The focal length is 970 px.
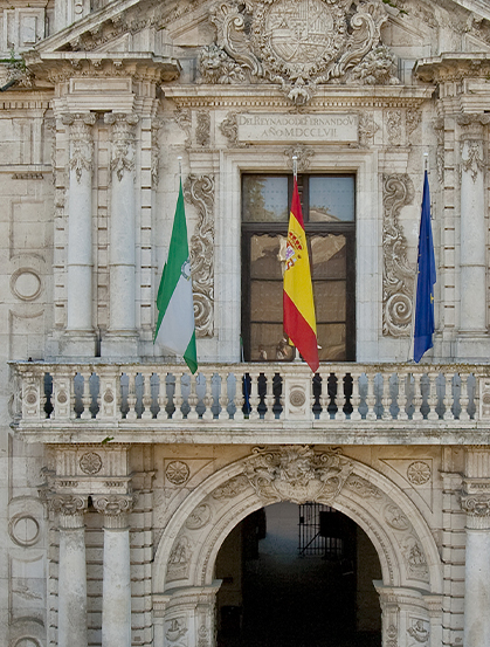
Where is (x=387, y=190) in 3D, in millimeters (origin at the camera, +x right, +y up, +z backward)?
(2521, 2355, -16958)

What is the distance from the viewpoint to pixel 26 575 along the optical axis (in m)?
17.7

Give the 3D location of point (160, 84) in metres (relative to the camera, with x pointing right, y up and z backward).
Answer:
(-1.47, 4.19, -17.05)

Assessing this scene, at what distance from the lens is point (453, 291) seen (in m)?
16.8

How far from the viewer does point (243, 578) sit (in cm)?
2931

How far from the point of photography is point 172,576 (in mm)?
17193

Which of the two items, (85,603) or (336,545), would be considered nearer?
(85,603)

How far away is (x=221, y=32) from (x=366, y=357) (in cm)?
625

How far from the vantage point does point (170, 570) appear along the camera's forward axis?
1715cm

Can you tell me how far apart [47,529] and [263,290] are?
5.77 metres

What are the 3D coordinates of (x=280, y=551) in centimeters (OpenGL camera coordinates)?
(131, -845, -3597)

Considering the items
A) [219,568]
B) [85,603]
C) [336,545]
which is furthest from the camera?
[336,545]

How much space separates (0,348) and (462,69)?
9.57 metres

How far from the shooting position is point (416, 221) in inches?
664

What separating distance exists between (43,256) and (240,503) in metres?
5.69

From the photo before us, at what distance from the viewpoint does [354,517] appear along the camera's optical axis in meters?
17.0

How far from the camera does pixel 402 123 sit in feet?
55.5

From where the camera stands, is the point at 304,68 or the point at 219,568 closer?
the point at 304,68

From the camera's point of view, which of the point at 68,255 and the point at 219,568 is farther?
the point at 219,568

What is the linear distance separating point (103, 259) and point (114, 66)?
3.31m

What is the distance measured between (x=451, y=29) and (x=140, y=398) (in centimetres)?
827

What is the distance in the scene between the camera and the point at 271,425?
50.4 feet

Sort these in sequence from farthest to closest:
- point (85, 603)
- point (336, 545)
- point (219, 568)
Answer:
1. point (336, 545)
2. point (219, 568)
3. point (85, 603)
